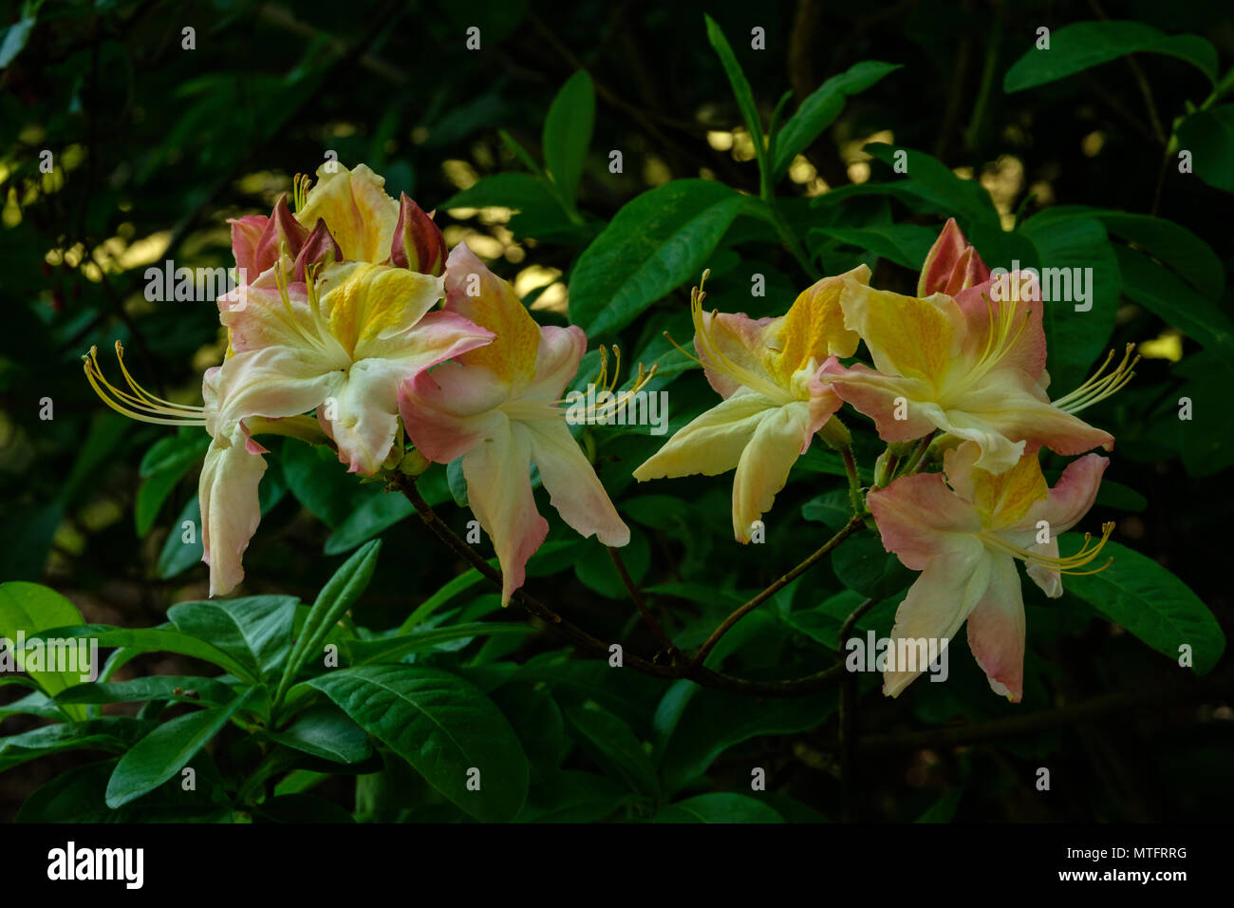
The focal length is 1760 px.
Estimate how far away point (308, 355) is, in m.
0.309
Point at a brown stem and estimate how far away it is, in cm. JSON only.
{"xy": [603, 645], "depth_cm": 34.6}
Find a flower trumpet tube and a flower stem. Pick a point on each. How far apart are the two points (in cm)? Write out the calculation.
Flower trumpet tube: at (507, 420), depth ≈ 31.9 cm
Flower stem: at (775, 588), depth ≈ 33.4 cm
Gap in the image plane ≈ 5.9 cm
Depth gap = 33.4 − 31.9 = 1.5 cm
Straight-line distance = √(gap in the image plane² + depth gap²) = √(5.9² + 1.5²) = 6.1 cm
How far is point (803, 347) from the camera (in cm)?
32.0
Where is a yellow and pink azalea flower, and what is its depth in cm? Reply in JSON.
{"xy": [297, 377], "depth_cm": 30.5}
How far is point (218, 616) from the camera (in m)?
0.401
